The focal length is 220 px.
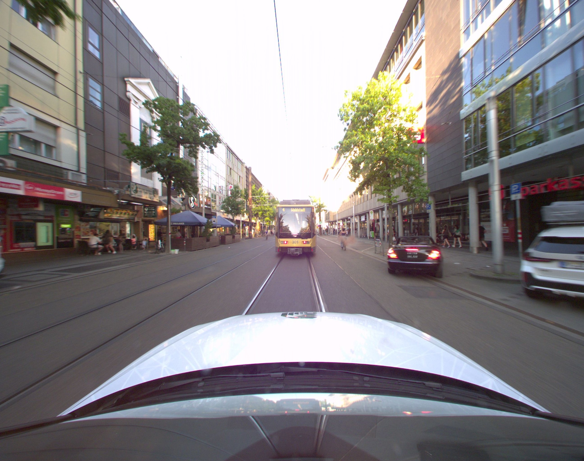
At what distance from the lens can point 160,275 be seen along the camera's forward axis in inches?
306

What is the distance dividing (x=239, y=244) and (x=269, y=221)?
39.0m

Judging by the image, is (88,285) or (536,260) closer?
(536,260)

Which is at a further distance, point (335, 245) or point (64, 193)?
point (335, 245)

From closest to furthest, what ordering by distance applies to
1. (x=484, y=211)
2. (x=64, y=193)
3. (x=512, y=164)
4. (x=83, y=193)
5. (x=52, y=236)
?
(x=512, y=164) < (x=64, y=193) < (x=83, y=193) < (x=52, y=236) < (x=484, y=211)

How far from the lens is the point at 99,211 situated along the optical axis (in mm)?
14262

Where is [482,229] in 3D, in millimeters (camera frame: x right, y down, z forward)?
(11301, -14, 13215)

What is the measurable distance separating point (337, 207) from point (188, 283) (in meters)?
52.6

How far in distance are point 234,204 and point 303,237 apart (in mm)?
21205

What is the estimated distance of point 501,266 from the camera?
681 cm

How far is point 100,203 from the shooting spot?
12.1 meters

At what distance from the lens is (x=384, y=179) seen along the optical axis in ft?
44.8

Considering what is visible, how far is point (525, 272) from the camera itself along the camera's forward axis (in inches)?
182

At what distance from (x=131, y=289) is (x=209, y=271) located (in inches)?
108

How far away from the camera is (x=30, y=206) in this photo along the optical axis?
9.80 m

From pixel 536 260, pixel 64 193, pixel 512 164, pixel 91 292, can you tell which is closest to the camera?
pixel 536 260

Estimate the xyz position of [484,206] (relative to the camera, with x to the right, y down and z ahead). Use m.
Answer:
(12.84, -1.49, 14.88)

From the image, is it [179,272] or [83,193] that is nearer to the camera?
[179,272]

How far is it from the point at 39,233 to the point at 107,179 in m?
5.47

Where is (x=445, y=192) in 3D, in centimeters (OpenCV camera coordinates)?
(1050, -258, 1540)

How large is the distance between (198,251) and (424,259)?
14.9 m

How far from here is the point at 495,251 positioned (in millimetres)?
6890

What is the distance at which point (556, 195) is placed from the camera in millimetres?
11973
